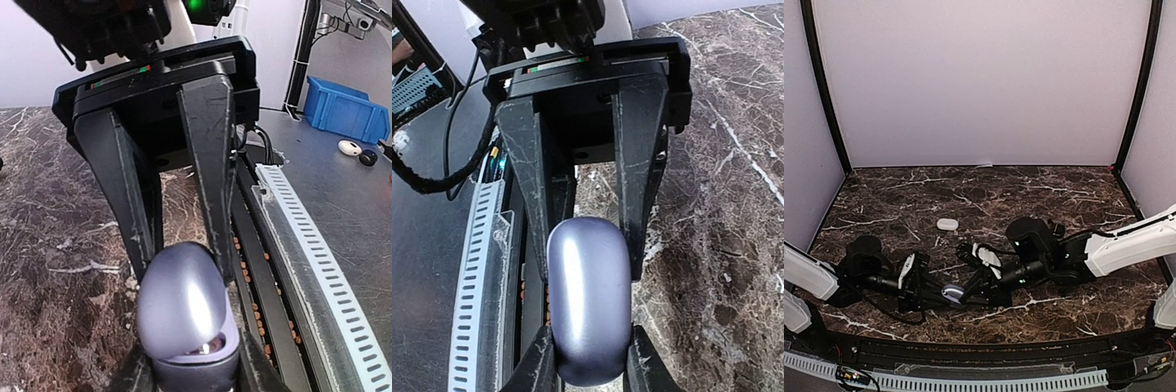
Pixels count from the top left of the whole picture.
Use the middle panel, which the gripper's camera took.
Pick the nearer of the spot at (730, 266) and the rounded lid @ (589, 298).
the rounded lid @ (589, 298)
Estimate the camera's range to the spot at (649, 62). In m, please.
0.106 metres
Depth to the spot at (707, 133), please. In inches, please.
10.7 inches
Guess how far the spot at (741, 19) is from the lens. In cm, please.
38.1 centimetres
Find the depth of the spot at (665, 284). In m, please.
0.207 metres
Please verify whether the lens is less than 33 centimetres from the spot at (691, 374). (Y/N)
Y
